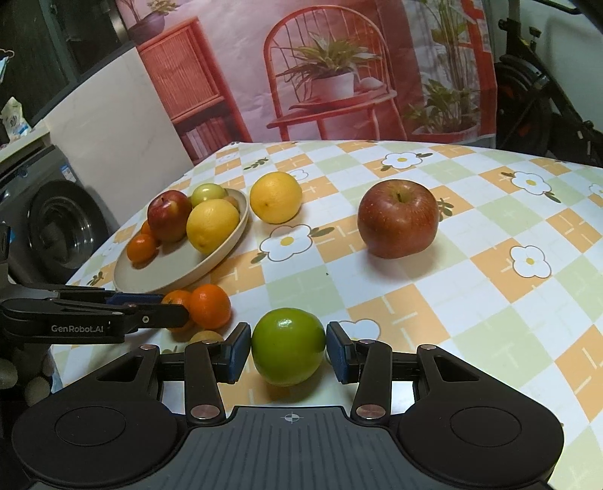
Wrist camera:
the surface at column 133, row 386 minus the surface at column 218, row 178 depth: -429 mm.
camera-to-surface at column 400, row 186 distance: 198 mm.
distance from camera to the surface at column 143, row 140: 1027 mm.
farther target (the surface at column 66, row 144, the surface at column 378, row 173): The surface at column 66, row 144.
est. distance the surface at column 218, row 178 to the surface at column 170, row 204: 192 mm.
